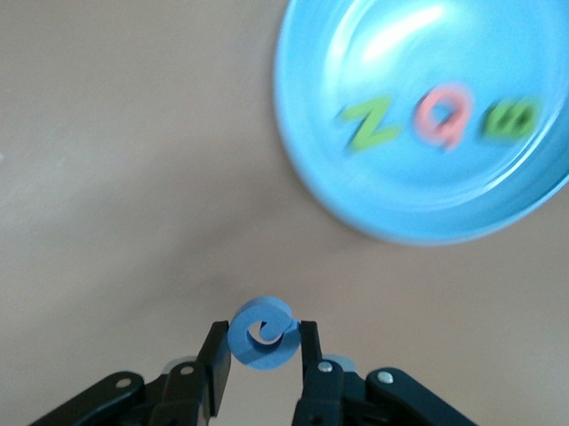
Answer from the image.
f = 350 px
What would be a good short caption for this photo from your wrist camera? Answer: Gripper holding a foam letter near a plate
Tell me how far into the scene pixel (326, 368) sits, measured from the camera. [inches] A rough figure will do. Just the number. Answer: 5
In this picture, how far from the camera is the blue plate at pixel (399, 204)? [inches] A rough figure will do. Just the number. Answer: 9
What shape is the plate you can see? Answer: The plate is round, though part of it is out of view.
Measure the straight-line distance from the blue plate at pixel (399, 204) to pixel (332, 301). [inches] A rough figure will do. Just the number. Answer: 4
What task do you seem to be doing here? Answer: You seem to be collecting colourful letters and putting them on the blue plate.
Compute the depth of pixel (19, 168) in camera coordinates. [inches] A rough figure will do. Just the number. Answer: 9
